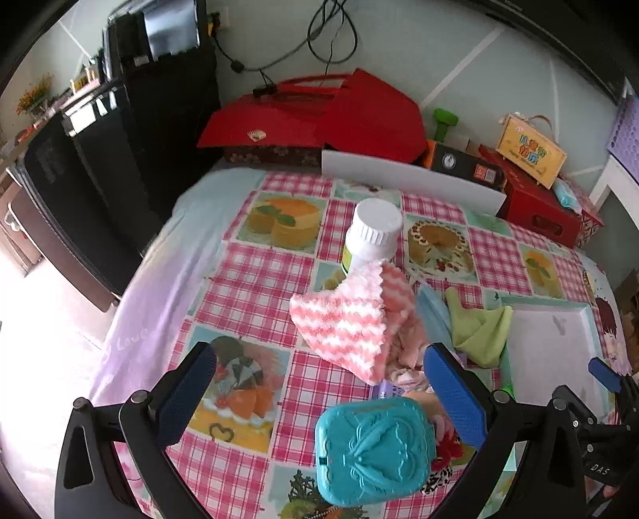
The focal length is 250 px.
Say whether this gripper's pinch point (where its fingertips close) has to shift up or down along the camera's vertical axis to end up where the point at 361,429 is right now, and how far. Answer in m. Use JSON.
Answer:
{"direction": "down", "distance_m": 0.067}

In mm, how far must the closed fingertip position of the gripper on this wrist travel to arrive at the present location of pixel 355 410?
64

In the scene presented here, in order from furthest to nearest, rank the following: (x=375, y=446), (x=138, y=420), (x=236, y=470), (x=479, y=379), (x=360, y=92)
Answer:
(x=360, y=92) → (x=236, y=470) → (x=375, y=446) → (x=479, y=379) → (x=138, y=420)

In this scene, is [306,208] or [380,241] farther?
[306,208]

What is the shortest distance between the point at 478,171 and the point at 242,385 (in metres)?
0.535

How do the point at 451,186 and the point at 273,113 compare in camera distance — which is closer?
the point at 451,186

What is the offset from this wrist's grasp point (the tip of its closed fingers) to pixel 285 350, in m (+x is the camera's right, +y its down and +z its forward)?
(-0.035, 0.046, 0.120)

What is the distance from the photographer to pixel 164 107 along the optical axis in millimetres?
365

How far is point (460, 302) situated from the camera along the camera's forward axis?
11.28 inches

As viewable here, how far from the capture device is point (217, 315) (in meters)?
0.262

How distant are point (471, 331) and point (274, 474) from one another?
0.828 ft

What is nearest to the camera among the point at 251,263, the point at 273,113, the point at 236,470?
the point at 236,470

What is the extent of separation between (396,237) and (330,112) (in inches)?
11.85

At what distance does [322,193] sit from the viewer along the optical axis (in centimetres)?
38.9

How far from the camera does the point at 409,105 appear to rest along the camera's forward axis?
1.536 feet

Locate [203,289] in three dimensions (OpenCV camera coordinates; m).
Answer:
(-0.141, 0.019, 0.280)

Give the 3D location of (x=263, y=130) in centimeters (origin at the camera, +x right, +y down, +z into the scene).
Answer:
(-11.8, -31.0, 45.5)

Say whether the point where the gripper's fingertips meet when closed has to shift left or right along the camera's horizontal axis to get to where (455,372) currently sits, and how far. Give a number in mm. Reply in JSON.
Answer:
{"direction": "right", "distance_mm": 53}

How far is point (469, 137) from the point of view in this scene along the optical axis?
0.551 metres

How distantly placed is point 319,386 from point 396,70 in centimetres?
73.0

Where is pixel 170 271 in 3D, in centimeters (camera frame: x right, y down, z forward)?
(-20.3, -0.4, 29.3)

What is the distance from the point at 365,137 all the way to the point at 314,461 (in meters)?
0.491

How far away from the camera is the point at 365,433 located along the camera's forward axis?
0.439 ft

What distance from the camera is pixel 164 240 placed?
0.325 metres

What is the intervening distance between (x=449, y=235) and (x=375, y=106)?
29.1 cm

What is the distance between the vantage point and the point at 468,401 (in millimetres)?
65

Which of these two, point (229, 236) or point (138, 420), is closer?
point (138, 420)
